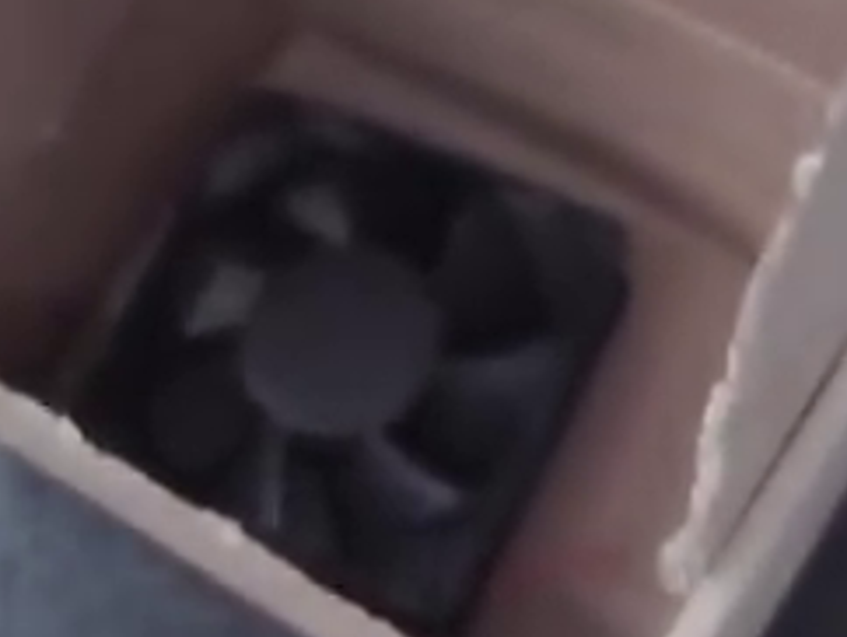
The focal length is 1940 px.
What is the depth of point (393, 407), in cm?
39.4
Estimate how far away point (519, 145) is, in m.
0.437
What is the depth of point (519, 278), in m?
0.406
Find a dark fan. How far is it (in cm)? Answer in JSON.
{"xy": [365, 327], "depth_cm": 39.9}
